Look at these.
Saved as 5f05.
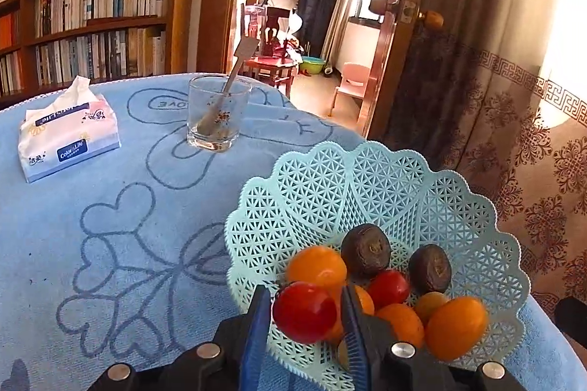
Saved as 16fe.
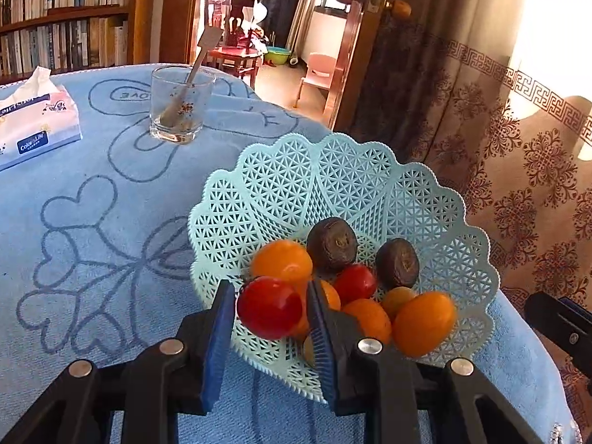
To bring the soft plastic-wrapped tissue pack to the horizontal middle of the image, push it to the right.
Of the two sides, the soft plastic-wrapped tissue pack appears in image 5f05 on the left.
